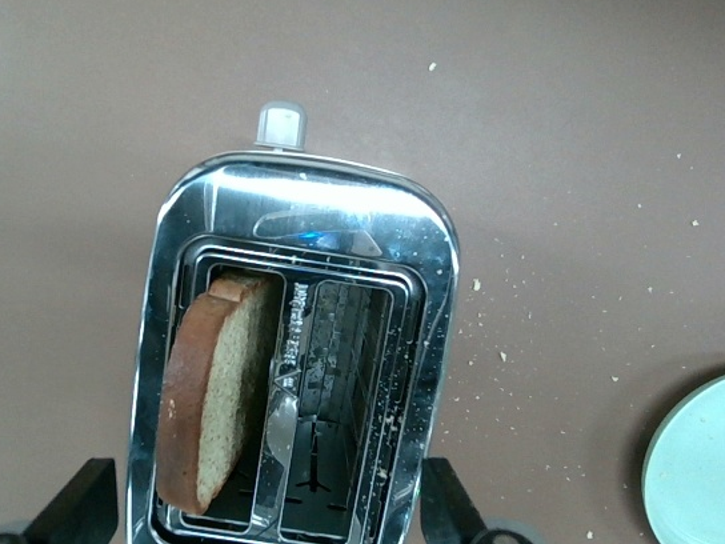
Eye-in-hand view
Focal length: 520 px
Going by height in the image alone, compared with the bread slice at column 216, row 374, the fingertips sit lower.
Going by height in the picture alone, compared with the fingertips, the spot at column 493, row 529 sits lower.
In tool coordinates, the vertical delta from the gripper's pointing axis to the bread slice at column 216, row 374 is 0.6 in up.
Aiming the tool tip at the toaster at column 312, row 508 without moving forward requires 0.6 in right and 3.2 in down.
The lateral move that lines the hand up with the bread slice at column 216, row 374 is 1.0 in left.
